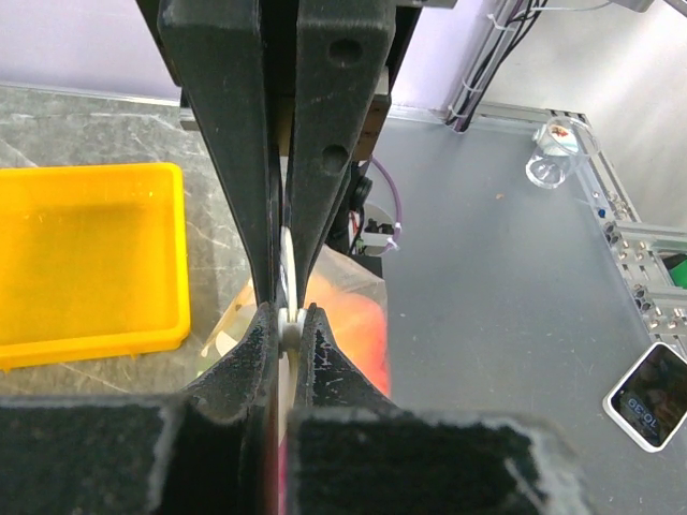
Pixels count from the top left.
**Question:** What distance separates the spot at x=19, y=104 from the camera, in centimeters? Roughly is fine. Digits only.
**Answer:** 68

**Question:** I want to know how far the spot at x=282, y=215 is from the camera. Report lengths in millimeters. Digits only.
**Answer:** 147

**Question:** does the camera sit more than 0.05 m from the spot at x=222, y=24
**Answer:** Yep.

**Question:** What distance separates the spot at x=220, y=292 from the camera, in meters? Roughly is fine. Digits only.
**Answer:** 0.57

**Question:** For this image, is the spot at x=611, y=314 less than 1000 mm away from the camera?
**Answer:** Yep.

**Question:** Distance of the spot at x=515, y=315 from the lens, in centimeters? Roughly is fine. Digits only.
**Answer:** 64

